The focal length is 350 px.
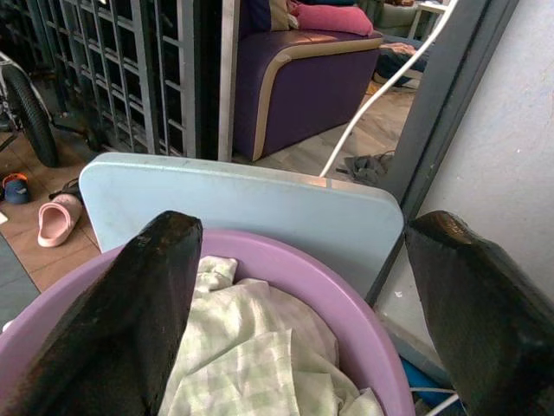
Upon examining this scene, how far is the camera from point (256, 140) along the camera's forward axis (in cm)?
140.2

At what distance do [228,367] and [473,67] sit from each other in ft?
1.745

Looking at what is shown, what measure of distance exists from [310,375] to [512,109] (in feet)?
1.724

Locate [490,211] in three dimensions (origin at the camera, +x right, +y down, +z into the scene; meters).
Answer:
(0.392, 0.013, 0.637)

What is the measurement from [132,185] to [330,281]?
23.0 centimetres

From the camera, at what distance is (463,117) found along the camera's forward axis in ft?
1.968

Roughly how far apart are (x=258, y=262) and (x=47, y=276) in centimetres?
87.7

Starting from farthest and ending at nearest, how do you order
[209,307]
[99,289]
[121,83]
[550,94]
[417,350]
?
[121,83] > [417,350] > [550,94] > [209,307] > [99,289]

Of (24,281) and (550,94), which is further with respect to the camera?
(24,281)

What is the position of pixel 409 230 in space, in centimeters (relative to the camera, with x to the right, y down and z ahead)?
(3.8, 0.7, 10.0)

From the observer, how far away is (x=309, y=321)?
1.137 feet

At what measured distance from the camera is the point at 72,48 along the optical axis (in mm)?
1360

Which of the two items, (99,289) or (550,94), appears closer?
(99,289)

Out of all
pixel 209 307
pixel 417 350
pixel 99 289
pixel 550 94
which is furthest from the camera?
pixel 417 350

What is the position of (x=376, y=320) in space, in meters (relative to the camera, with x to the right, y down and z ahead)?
(0.089, 0.103, 0.312)

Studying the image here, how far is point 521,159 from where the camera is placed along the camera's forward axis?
1.872 ft

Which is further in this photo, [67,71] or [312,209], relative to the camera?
[67,71]

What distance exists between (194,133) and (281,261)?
81.5 cm

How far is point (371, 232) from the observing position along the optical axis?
0.384 m

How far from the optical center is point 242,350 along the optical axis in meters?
0.292

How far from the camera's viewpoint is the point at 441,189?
2.230 ft

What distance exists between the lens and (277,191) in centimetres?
36.9

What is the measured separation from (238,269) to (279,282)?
0.153 feet
